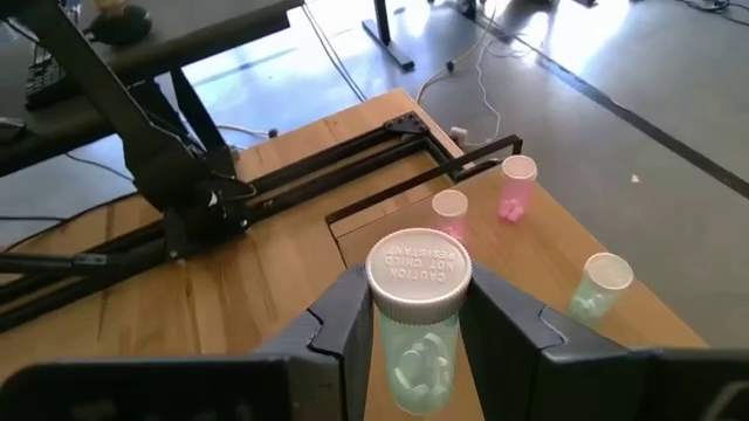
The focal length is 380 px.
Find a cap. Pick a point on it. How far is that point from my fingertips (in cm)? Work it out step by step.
Where the fingertips would meet: pixel (419, 275), depth ≈ 10.9 cm
Cap: pixel (417, 259), depth ≈ 9.6 cm
Forward = object depth - fingertip depth = 9.6 - 10.9 = -1.3 cm
Right of the fingertips ≈ -0.2 cm
Down from the fingertips ≈ -0.6 cm
Total distance = √(forward² + right² + down²) = √((-1.3)² + (-0.2)² + (-0.6)²) = 1.4 cm
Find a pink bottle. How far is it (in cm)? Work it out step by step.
Position in the image: (519, 165)
Edges: (502, 187), (532, 189)
Size in the image = √((532 - 502)² + (189 - 187)²) = 30 px
Real size ≈ 2.5 cm
Distance from the camera = focal length · real size / size in the image = 380 · 2.5 / 30 = 31.7 cm
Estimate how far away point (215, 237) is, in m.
0.563
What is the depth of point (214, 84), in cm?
257.5
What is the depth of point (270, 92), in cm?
239.5
